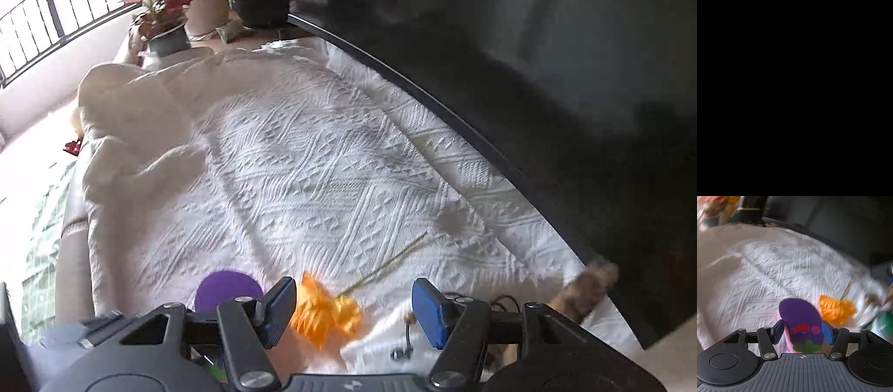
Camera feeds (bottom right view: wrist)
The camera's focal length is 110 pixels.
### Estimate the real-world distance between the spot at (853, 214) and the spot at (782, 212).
30.7 cm.

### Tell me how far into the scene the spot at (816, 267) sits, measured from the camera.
29.2 cm.

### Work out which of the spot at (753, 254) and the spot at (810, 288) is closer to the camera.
The spot at (810, 288).

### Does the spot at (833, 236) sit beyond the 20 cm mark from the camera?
Yes.

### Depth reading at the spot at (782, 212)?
41.2 cm.

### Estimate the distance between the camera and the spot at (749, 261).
29.3 cm.

